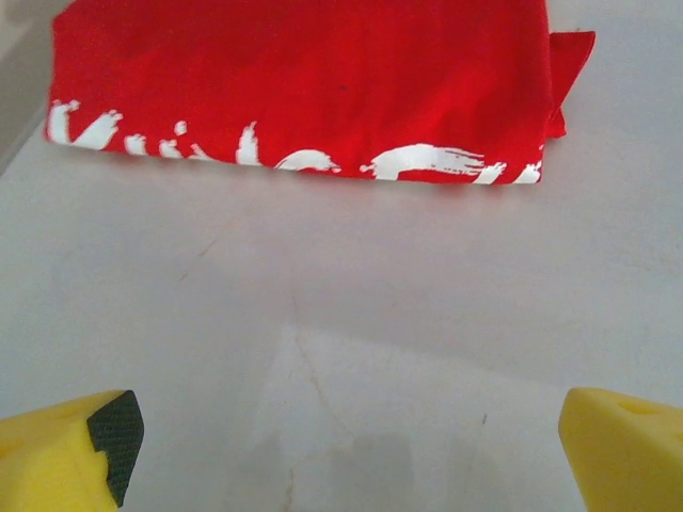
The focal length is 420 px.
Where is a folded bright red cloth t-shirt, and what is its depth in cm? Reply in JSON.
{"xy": [300, 86], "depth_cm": 19.1}
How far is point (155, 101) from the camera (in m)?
0.195
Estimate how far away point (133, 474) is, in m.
0.153
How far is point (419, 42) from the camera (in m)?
0.192
